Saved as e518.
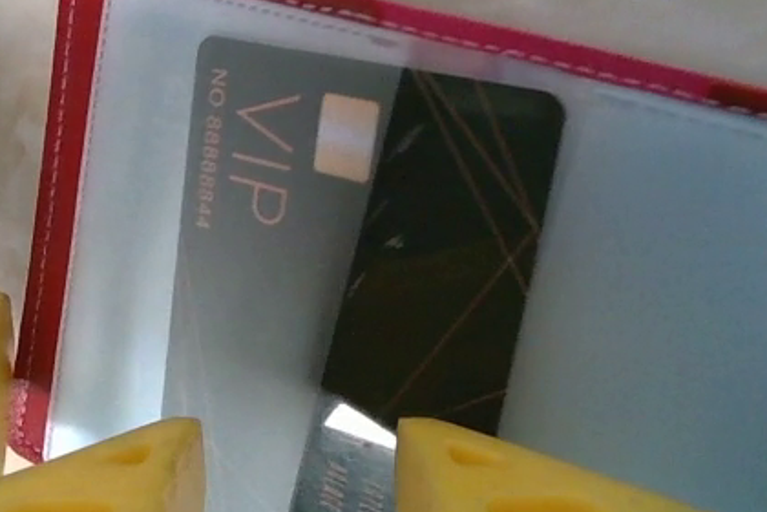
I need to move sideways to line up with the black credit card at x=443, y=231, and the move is 0.8 in right.
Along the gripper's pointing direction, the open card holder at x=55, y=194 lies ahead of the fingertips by 2.0 in.
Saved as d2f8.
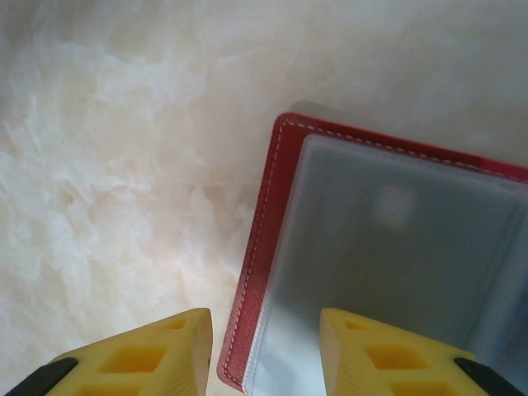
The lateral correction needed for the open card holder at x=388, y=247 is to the right.
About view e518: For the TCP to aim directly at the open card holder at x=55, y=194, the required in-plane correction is 1.8 in left and 0.5 in up.
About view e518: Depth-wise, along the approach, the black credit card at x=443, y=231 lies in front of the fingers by 0.7 in.
